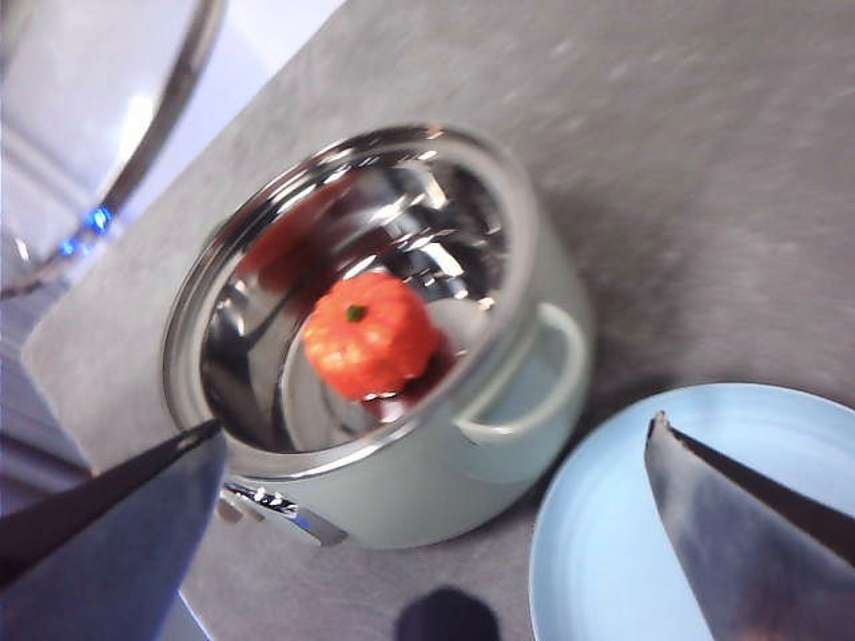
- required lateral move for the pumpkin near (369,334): left
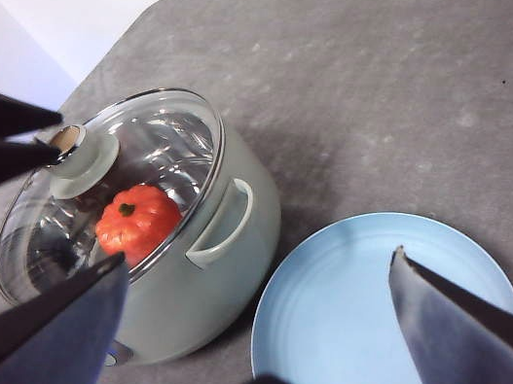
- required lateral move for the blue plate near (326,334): right
